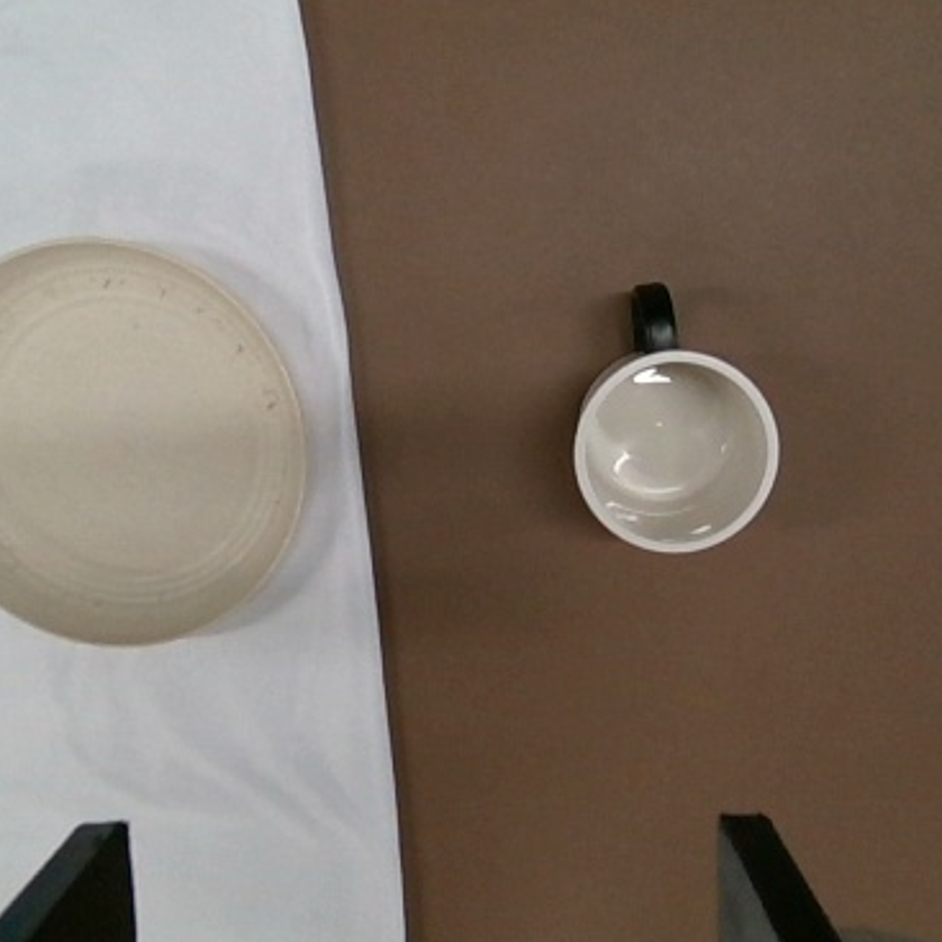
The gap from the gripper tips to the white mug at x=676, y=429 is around 0.40 meters.
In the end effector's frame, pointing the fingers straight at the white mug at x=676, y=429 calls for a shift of 0.12 meters right and 0.04 meters up.
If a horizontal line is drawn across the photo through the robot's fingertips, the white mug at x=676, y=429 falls above it.
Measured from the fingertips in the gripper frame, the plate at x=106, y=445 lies 0.20 meters left, 0.03 meters up and 0.40 meters forward.
